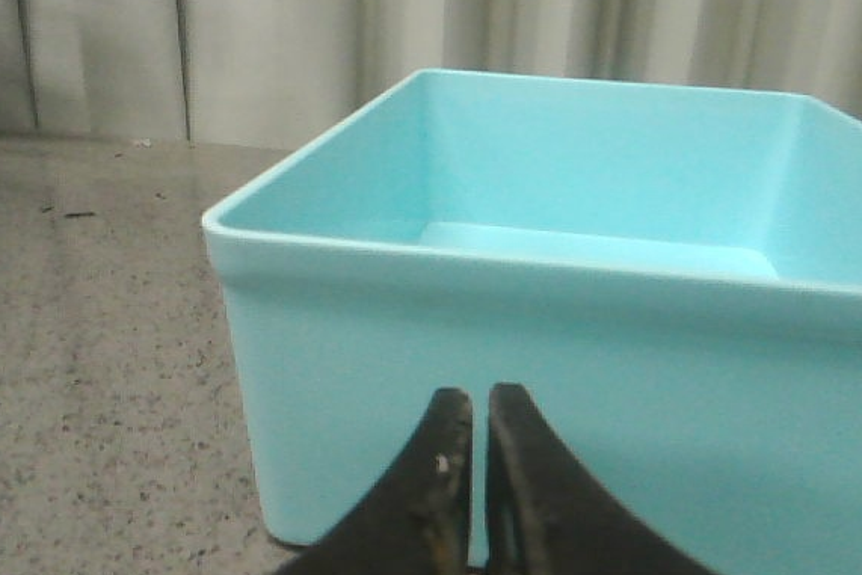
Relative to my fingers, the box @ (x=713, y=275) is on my right.
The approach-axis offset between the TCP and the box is 6.5cm.
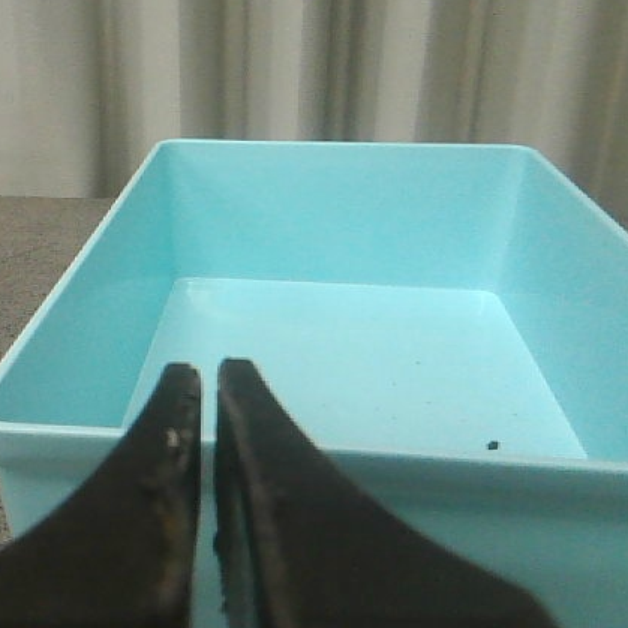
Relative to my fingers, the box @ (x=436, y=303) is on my right.
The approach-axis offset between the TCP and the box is 33.4cm.
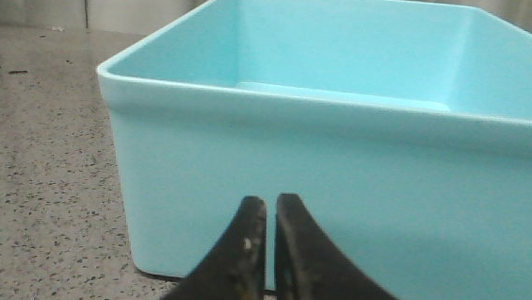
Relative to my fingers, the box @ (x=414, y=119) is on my right.
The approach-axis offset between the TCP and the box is 6.3cm.
